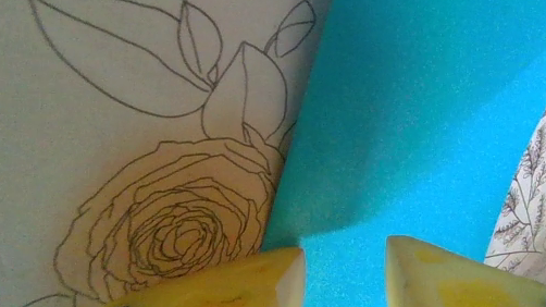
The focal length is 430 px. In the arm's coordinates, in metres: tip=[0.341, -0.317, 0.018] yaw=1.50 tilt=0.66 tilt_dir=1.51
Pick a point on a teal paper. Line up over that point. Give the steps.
Teal paper: pixel (449, 46)
Spot straight below the gripper: (332, 253)
Offset right in the image ≈ 0.030 m
Offset up in the image ≈ 0.043 m
Image right, in the arm's axes = (cos(yaw), sin(yaw)) = (cos(1.50), sin(1.50)) = (0.071, 0.997)
Image up, in the arm's axes = (-sin(yaw), cos(yaw)) = (-0.997, 0.071)
Move = offset right × image right + offset up × image up = 0.030 × (0.071, 0.997) + 0.043 × (-0.997, 0.071) = (-0.041, 0.033) m
Target = tip + move = (0.341, -0.317) + (-0.041, 0.033) = (0.300, -0.284) m
Distance to move = √((-0.041)² + 0.033²) = 0.053 m
Already lined up (within 0.02 m)? 0.053 ≥ 0.02, so no
